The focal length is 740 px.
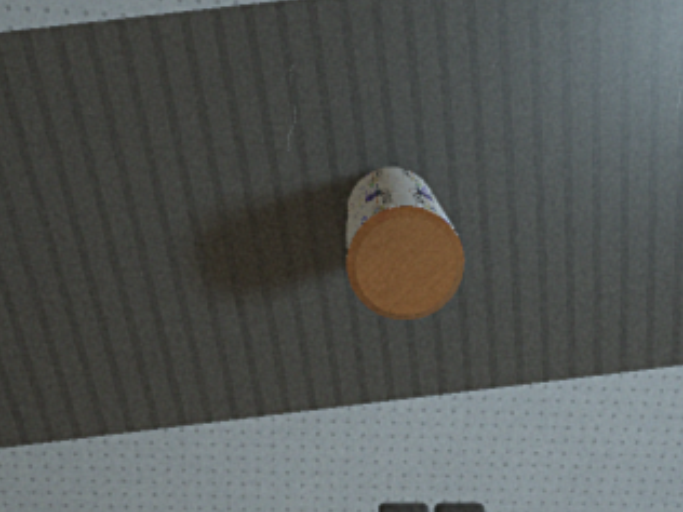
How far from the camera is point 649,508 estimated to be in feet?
1.672

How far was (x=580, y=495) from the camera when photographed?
0.508 m

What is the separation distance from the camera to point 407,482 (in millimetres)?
506

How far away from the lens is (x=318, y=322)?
478 millimetres

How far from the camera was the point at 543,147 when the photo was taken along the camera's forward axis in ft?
1.473

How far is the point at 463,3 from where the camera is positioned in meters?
0.431

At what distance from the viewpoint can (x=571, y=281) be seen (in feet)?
1.538

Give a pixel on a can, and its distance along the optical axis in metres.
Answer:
(400, 247), 0.327 metres
